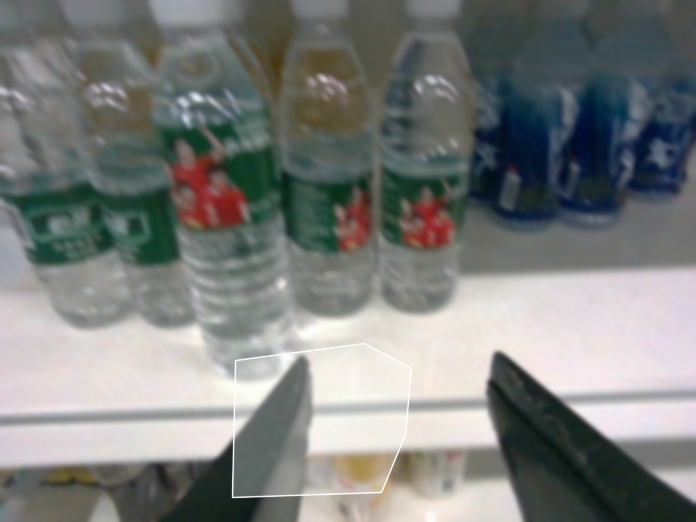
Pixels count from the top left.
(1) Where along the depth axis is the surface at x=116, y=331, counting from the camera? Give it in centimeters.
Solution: 33.4
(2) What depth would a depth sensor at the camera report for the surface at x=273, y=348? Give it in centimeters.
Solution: 28.4
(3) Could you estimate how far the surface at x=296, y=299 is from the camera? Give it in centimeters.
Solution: 35.7
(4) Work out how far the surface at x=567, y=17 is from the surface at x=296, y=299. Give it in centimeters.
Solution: 33.8
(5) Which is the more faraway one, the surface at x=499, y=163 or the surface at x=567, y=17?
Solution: surface at x=499, y=163
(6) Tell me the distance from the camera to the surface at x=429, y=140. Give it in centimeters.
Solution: 27.7
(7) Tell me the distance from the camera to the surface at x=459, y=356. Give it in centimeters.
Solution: 31.0
